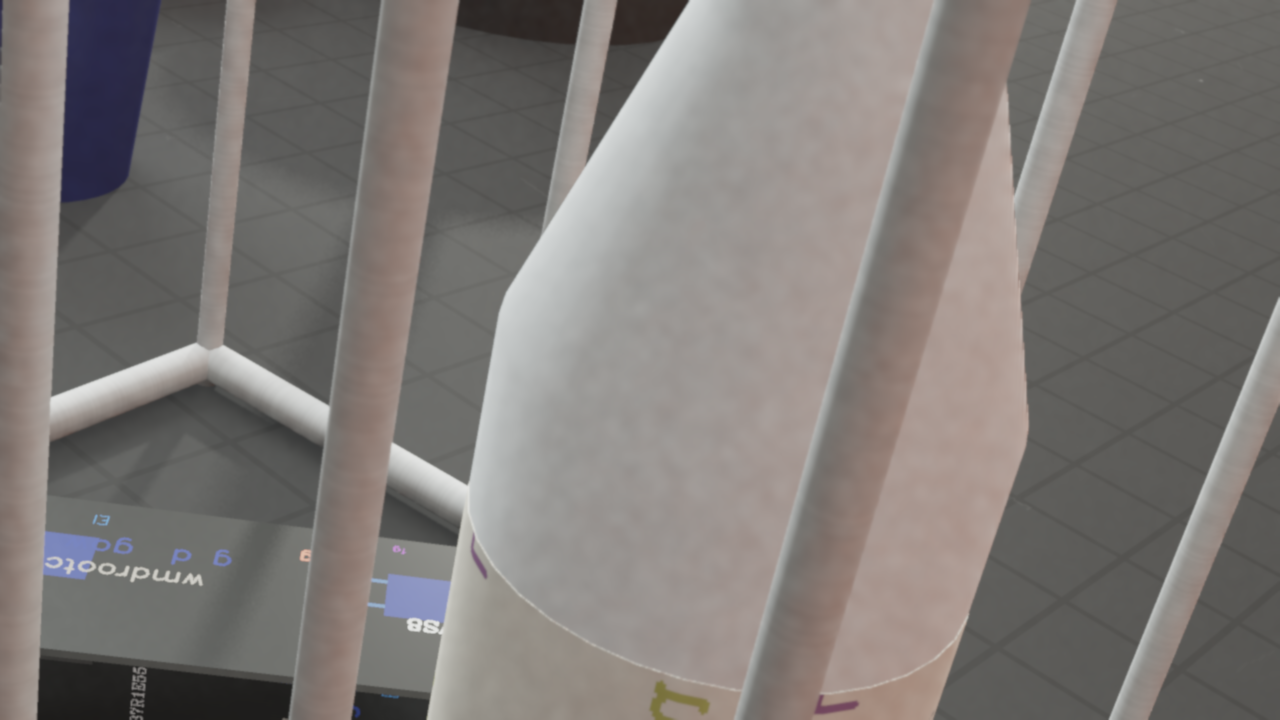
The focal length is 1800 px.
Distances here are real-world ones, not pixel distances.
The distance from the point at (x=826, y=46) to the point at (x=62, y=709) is 18.6cm.
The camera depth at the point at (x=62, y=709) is 29.1cm.
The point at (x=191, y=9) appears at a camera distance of 66.6cm.
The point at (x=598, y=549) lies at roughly 18.3cm from the camera.
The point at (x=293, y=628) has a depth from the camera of 30.2cm.
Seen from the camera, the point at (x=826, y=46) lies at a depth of 16.8cm.
